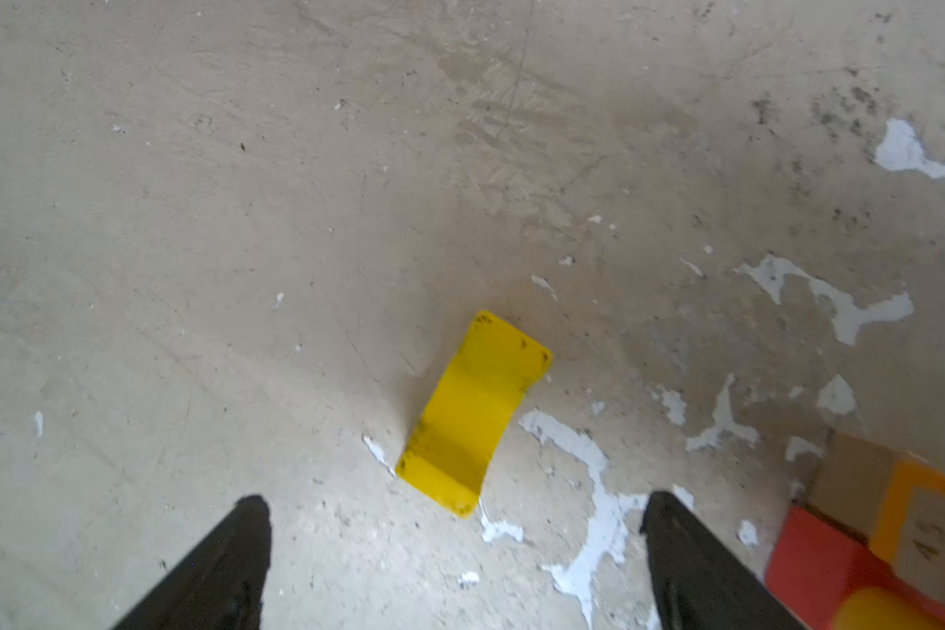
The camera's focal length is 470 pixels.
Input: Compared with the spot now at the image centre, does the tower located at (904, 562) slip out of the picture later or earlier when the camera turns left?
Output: earlier
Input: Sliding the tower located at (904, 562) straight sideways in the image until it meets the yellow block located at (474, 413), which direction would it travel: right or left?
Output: left
